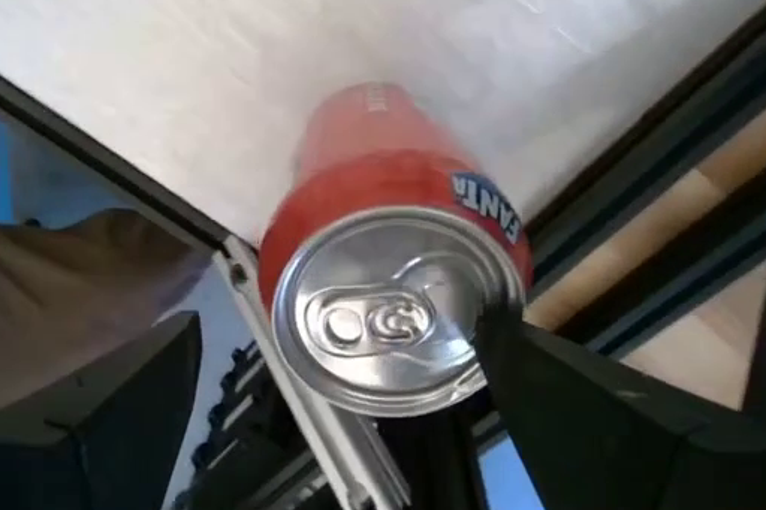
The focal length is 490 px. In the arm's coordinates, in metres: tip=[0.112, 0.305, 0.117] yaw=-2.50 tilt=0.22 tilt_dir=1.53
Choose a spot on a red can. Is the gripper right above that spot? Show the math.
Red can: pixel (398, 280)
Where the gripper would land: (358, 331)
Error right in the picture: about 0.007 m
Error up in the picture: about 0.015 m
Picture right, in the arm's axes = (cos(yaw), sin(yaw)) = (cos(-2.50), sin(-2.50)) = (-0.801, -0.598)
Picture up, in the arm's axes = (-sin(yaw), cos(yaw)) = (0.598, -0.801)
Move = error right * picture right + error up * picture up = 0.007 * (-0.801, -0.598) + 0.015 * (0.598, -0.801) = (0.003, -0.016) m
New position = tip + move = (0.112, 0.305) + (0.003, -0.016) = (0.115, 0.289) m
Distance to move = sqrt(0.003^2 + (-0.016)^2) = 0.016 m
Lined up (within 0.02 m)? 0.016 < 0.02, so yes
